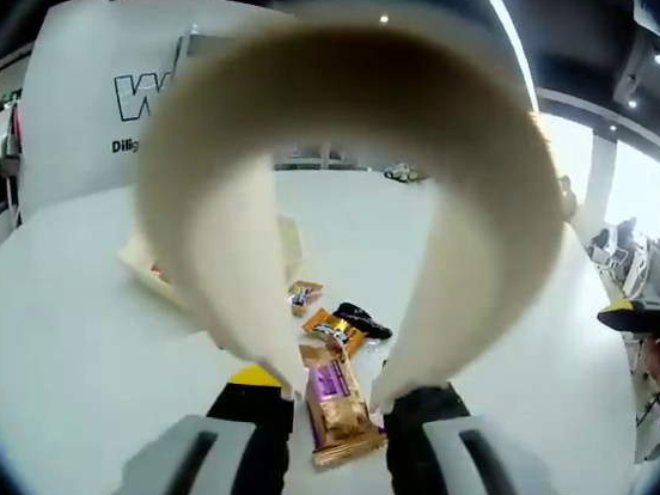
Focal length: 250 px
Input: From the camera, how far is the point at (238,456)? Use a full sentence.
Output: The point at (238,456) sits 0.044 m from the camera.
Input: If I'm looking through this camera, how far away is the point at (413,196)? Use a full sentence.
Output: The distance from the camera to the point at (413,196) is 0.763 m.
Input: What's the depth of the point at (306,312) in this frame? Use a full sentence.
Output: Along the camera's viewing axis, the point at (306,312) is 0.202 m out.
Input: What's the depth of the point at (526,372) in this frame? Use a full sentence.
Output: The point at (526,372) is at a depth of 0.141 m.
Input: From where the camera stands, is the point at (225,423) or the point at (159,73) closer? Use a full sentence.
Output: Of the point at (159,73) and the point at (225,423), the one nearer the lens is the point at (225,423).
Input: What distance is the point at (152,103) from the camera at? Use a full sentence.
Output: The range from the camera to the point at (152,103) is 1.572 m.
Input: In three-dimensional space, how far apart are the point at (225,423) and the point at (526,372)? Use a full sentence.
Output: Between the point at (225,423) and the point at (526,372), the distance is 0.216 m.
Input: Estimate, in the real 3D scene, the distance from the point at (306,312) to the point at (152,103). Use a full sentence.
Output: Going straight from the point at (306,312) to the point at (152,103) covers 2.493 m.
